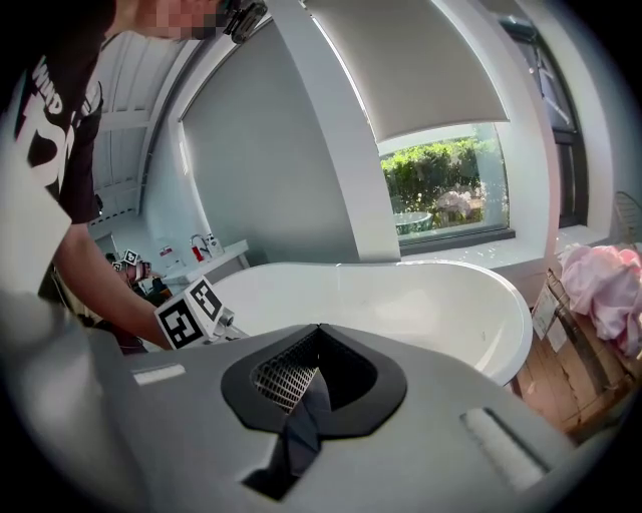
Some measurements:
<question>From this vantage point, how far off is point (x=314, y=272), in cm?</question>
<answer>Somewhere near 82.7 cm.</answer>
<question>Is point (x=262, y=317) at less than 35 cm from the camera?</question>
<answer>nope</answer>
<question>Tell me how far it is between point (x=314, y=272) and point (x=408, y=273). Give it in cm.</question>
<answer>Looks like 47.6 cm.</answer>
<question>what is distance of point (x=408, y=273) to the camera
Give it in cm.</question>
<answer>62.2 cm, roughly.</answer>
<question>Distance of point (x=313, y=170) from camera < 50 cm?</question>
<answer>nope</answer>
